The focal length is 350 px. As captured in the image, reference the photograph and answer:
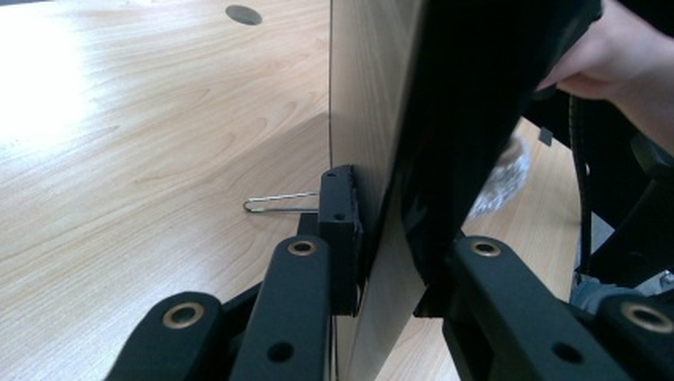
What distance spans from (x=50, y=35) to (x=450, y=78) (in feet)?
1.392

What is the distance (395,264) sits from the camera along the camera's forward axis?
0.074 m

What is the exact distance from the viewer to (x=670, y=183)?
14.29 inches

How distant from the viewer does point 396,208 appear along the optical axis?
0.205 ft

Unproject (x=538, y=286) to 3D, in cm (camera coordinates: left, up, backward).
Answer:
(-3.8, -1.8, -6.5)

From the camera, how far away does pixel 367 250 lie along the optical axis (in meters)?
0.079

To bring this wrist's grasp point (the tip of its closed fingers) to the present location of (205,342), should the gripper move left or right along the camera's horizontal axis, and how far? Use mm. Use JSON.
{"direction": "left", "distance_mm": 31}

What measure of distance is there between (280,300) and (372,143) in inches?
1.45

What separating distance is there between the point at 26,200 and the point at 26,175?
0.87 inches

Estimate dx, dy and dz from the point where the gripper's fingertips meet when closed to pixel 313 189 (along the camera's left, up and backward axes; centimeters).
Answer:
(3.1, 0.3, -20.7)

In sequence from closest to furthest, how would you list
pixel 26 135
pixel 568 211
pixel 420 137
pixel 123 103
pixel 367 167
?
pixel 420 137 < pixel 367 167 < pixel 26 135 < pixel 123 103 < pixel 568 211

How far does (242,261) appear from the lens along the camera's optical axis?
25.4 centimetres

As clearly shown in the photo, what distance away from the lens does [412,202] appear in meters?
0.061

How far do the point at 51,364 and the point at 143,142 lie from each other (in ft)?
0.559

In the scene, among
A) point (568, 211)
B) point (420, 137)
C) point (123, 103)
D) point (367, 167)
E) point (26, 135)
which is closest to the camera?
point (420, 137)

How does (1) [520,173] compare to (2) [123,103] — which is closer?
(1) [520,173]

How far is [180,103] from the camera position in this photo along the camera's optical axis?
32.9cm

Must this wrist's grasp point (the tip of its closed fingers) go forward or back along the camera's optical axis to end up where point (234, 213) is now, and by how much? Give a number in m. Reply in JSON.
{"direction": "forward", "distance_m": 0.165}

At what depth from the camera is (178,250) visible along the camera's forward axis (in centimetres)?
24.3

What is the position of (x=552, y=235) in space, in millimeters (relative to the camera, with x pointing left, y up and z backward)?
(-249, -52, -397)

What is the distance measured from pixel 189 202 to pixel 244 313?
0.220 metres

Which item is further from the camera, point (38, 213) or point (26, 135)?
point (26, 135)

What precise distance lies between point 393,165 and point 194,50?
0.401 m

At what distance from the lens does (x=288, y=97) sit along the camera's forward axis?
0.390 m

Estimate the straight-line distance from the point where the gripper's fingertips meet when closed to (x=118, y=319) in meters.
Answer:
0.185

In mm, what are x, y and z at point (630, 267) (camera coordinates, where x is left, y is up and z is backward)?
(-390, -102, -455)

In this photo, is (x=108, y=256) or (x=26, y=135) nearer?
(x=108, y=256)
